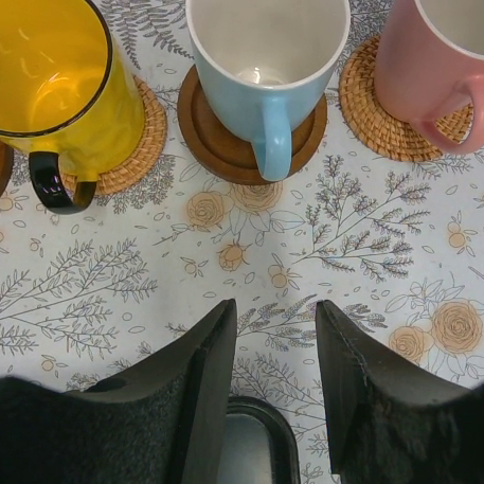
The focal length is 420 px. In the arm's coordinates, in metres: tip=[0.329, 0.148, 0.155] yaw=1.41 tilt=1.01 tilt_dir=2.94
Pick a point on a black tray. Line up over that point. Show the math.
Black tray: at (258, 473)
Where the gripper would land: (265, 312)
Gap right in the image ≈ -0.004 m
Gap up in the image ≈ -0.110 m
Image right, in the arm's axes = (cos(yaw), sin(yaw)) = (cos(1.41), sin(1.41)) = (0.160, 0.987)
Image up, in the arm's axes = (-sin(yaw), cos(yaw)) = (-0.987, 0.160)
Move = gap right × image right + gap up × image up = -0.004 × (0.160, 0.987) + (-0.110) × (-0.987, 0.160) = (0.108, -0.022) m
New position = tip + move = (0.329, 0.148) + (0.108, -0.022) = (0.437, 0.126) m
Distance to move = √(0.108² + (-0.022)²) = 0.110 m
Lined up before the move (within 0.02 m)? 0.110 ≥ 0.02, so no
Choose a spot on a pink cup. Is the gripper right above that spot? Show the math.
Pink cup: at (445, 52)
Where the gripper would land: (265, 312)
Gap right in the image ≈ 0.091 m
Gap up in the image ≈ 0.134 m
Image right, in the arm's axes = (cos(yaw), sin(yaw)) = (cos(1.41), sin(1.41)) = (0.160, 0.987)
Image up, in the arm's axes = (-sin(yaw), cos(yaw)) = (-0.987, 0.160)
Move = gap right × image right + gap up × image up = 0.091 × (0.160, 0.987) + 0.134 × (-0.987, 0.160) = (-0.118, 0.111) m
New position = tip + move = (0.329, 0.148) + (-0.118, 0.111) = (0.211, 0.259) m
Distance to move = √((-0.118)² + 0.111²) = 0.162 m
Lined up (within 0.02 m)? 0.162 ≥ 0.02, so no
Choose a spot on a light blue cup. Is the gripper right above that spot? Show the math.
Light blue cup: at (266, 53)
Where the gripper would land: (265, 312)
Gap right in the image ≈ -0.001 m
Gap up in the image ≈ 0.175 m
Image right, in the arm's axes = (cos(yaw), sin(yaw)) = (cos(1.41), sin(1.41)) = (0.160, 0.987)
Image up, in the arm's axes = (-sin(yaw), cos(yaw)) = (-0.987, 0.160)
Move = gap right × image right + gap up × image up = -0.001 × (0.160, 0.987) + 0.175 × (-0.987, 0.160) = (-0.173, 0.027) m
New position = tip + move = (0.329, 0.148) + (-0.173, 0.027) = (0.156, 0.175) m
Distance to move = √((-0.173)² + 0.027²) = 0.175 m
Lined up (within 0.02 m)? 0.175 ≥ 0.02, so no
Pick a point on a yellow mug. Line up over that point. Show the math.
Yellow mug: at (33, 69)
Where the gripper would land: (265, 312)
Gap right in the image ≈ -0.153 m
Gap up in the image ≈ 0.157 m
Image right, in the arm's axes = (cos(yaw), sin(yaw)) = (cos(1.41), sin(1.41)) = (0.160, 0.987)
Image up, in the arm's axes = (-sin(yaw), cos(yaw)) = (-0.987, 0.160)
Move = gap right × image right + gap up × image up = -0.153 × (0.160, 0.987) + 0.157 × (-0.987, 0.160) = (-0.179, -0.126) m
New position = tip + move = (0.329, 0.148) + (-0.179, -0.126) = (0.150, 0.022) m
Distance to move = √((-0.179)² + (-0.126)²) = 0.219 m
Lined up before the move (within 0.02 m)? 0.219 ≥ 0.02, so no
